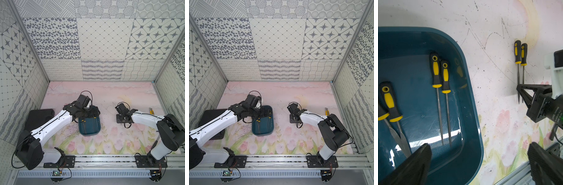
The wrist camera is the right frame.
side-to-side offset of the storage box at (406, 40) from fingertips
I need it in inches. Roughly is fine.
4 to the left
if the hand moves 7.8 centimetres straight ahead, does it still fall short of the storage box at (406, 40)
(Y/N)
Y.
